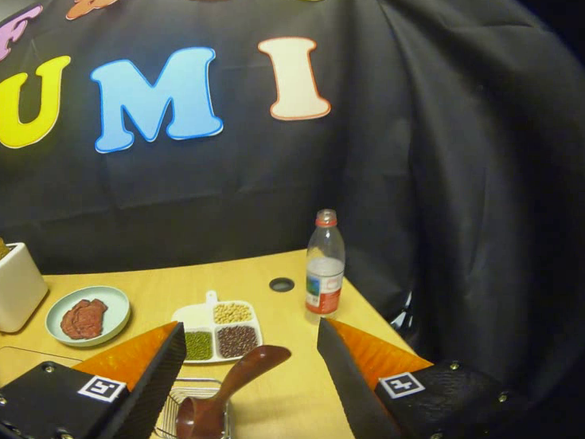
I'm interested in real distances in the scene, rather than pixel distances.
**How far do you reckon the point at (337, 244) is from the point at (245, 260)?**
14.6 in

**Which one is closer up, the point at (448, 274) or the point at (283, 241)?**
The point at (448, 274)

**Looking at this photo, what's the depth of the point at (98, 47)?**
15.6 in

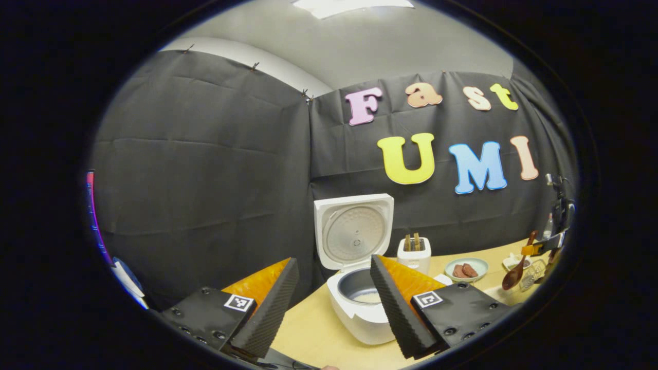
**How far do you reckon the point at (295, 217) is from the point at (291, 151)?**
20.3 in

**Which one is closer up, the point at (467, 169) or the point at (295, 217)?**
The point at (467, 169)

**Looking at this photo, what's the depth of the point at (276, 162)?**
38.5 in

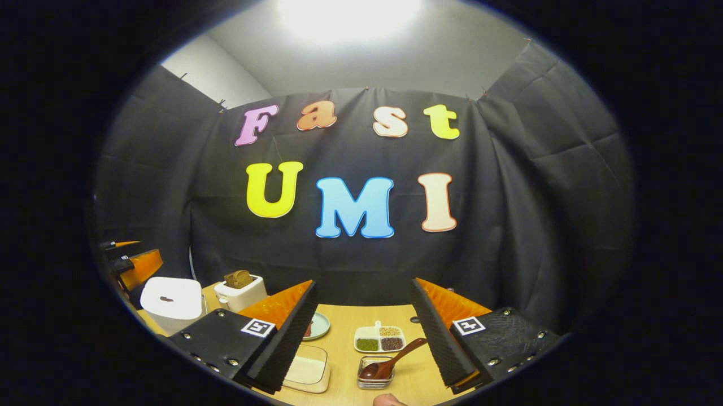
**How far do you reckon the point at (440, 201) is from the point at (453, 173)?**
6.8 in

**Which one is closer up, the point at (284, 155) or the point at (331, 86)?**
The point at (284, 155)

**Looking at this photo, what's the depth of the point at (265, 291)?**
23.7 in

